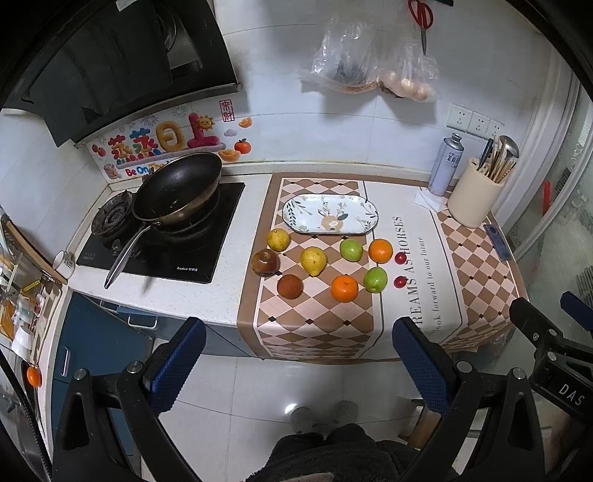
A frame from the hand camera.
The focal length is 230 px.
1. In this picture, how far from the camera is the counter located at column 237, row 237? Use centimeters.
64.2 centimeters
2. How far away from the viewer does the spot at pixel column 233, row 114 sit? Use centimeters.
63.1 centimeters
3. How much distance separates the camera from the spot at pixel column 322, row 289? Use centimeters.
53.8 centimeters
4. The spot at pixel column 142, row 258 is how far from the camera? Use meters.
0.611 meters
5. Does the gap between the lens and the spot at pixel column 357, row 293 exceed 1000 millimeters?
No
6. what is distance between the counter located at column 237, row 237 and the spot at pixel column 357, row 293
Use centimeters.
36.6 centimeters
